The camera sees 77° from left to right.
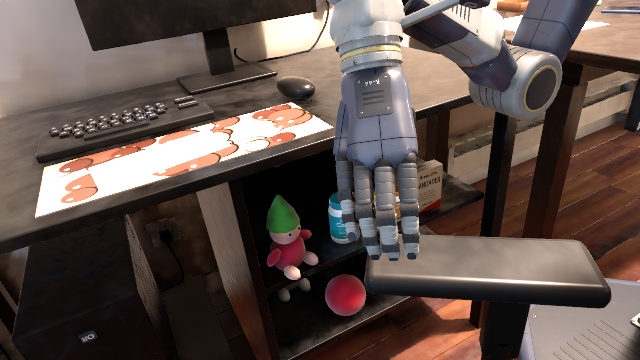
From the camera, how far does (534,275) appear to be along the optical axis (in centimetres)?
42.4

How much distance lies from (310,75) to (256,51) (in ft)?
0.864

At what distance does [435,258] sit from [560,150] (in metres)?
0.813

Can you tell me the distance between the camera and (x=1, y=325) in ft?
3.683

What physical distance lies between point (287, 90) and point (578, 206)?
140.5 centimetres

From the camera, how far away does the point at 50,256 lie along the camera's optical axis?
0.804m

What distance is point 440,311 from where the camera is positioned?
124.4 cm

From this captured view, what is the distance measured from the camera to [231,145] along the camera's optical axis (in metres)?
0.651

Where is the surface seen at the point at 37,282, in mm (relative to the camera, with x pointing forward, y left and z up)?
(739, 517, -188)

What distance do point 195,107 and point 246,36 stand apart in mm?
416

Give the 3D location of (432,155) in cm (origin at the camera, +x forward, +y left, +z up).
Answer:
(154.9, -43.2, 9.4)

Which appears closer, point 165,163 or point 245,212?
point 165,163

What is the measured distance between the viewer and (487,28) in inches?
18.29

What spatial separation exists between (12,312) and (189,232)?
19.22 inches

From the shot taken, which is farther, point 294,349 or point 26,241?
point 294,349

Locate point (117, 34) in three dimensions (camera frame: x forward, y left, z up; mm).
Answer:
(862, 433, 311)

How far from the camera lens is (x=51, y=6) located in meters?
0.894

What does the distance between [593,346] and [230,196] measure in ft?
2.574

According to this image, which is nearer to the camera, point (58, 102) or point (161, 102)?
point (161, 102)

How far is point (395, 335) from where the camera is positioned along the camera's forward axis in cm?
118.5

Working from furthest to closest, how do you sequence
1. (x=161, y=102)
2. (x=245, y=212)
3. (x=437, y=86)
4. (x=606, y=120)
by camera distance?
(x=606, y=120) → (x=161, y=102) → (x=437, y=86) → (x=245, y=212)

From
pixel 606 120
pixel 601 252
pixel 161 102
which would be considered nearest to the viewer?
pixel 161 102

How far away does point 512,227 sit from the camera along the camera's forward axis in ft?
5.109
